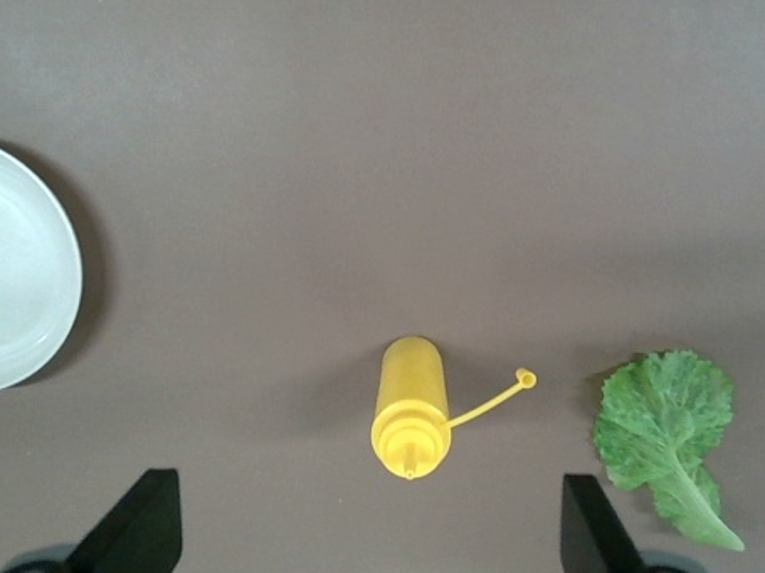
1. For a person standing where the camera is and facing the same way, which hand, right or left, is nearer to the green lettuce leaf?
right
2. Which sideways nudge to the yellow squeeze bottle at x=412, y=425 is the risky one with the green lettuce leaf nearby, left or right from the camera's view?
right
